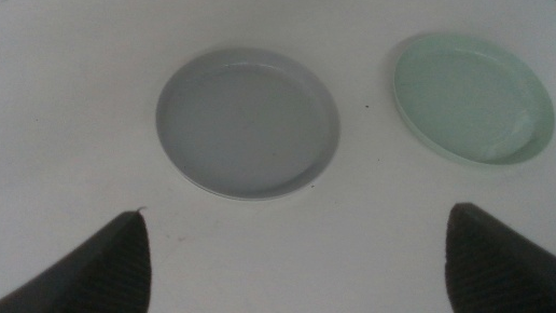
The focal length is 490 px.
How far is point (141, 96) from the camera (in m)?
0.52
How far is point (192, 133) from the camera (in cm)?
49.1
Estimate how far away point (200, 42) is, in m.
0.58
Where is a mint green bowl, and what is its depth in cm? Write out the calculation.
Pixel: (473, 103)
Edge pixels: (395, 91), (551, 107)
Size in the image = sqrt((551 - 395)^2 + (107 - 91)^2) = 157 px
Physical size: about 18.1 cm
Distance from the camera = focal length * physical size / size in the image = 490 * 18.1 / 157 = 56.5 cm
